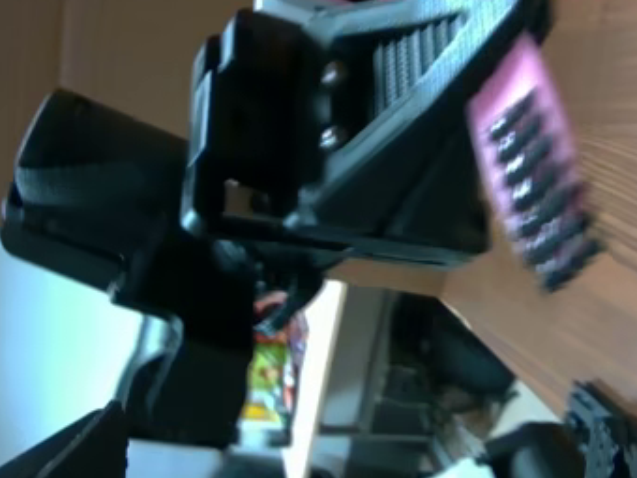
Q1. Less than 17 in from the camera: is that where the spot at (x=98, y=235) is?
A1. Yes.

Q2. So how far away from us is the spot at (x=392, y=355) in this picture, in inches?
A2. The depth is 105.5 in.

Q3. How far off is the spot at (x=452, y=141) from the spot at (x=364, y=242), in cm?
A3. It's about 4.6 cm.

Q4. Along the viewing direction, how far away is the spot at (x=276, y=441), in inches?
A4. I'd estimate 92.7 in.

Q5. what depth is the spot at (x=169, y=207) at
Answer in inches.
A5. I'd say 9.7 in.

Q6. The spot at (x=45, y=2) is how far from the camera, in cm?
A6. 80.7 cm, roughly.

